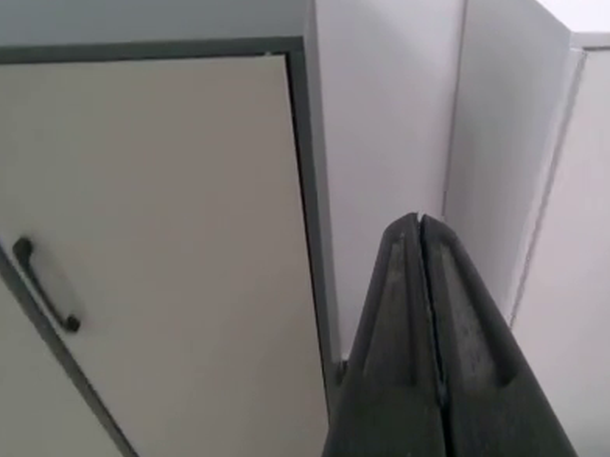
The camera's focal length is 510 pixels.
Operator: Out of the point at [282, 251] and the point at [229, 90], which one is the farther away?
Robot: Between the point at [282, 251] and the point at [229, 90], the one lying at greater depth is the point at [282, 251].
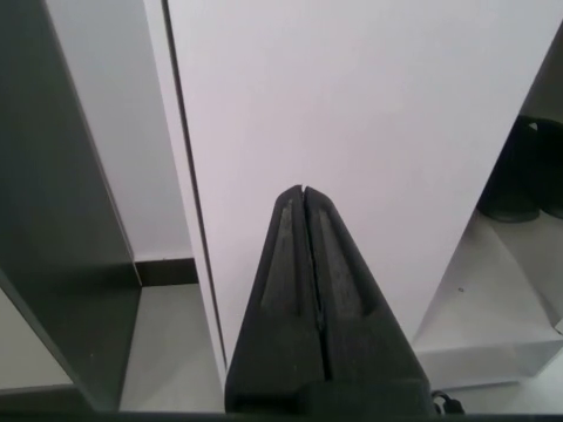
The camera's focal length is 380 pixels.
Operator: Out of the point at [102, 231] and the point at [66, 306], which one is the farther away?
Robot: Between the point at [102, 231] and the point at [66, 306], the one lying at greater depth is the point at [102, 231].
